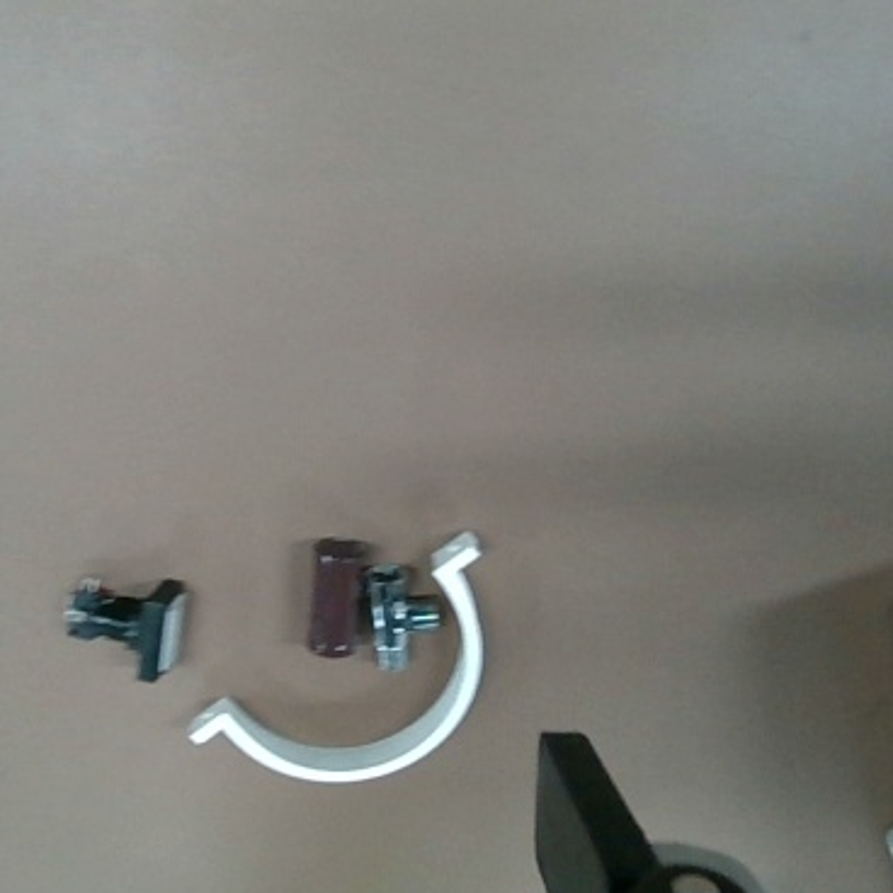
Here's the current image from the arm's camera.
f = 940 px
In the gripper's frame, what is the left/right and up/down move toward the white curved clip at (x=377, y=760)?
4.4 centimetres to the right, 16.6 centimetres down

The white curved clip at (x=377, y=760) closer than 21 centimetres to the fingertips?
nope

